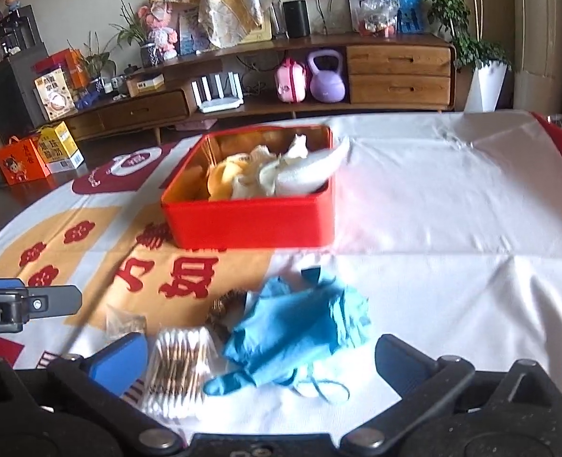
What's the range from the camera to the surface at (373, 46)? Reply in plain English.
The range from the camera to the surface at (373, 46) is 1.405 metres.
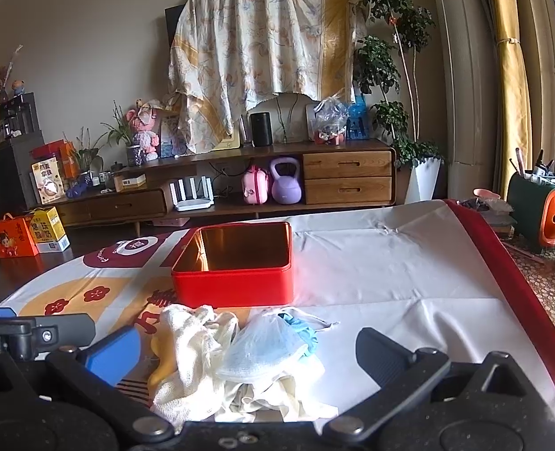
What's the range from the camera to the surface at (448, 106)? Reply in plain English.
The range from the camera to the surface at (448, 106) is 1.685 metres.
